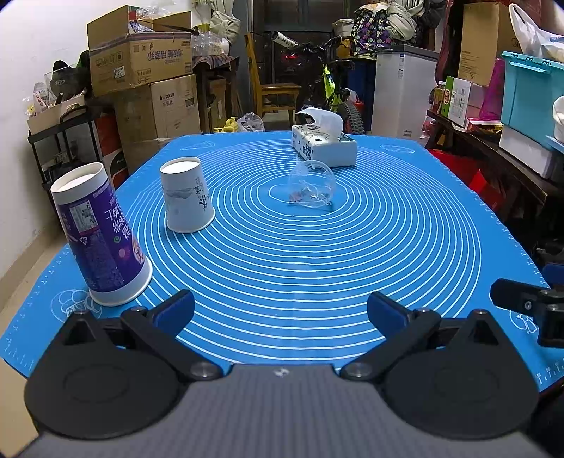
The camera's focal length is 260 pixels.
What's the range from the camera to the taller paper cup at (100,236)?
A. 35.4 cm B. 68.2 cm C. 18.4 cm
C
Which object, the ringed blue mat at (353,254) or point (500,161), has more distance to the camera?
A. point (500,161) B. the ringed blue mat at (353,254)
A
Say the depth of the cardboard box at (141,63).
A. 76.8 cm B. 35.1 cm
A
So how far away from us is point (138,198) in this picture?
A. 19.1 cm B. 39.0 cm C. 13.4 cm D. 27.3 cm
B
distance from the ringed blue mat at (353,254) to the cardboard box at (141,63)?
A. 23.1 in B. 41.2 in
B
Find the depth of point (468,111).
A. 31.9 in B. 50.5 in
A
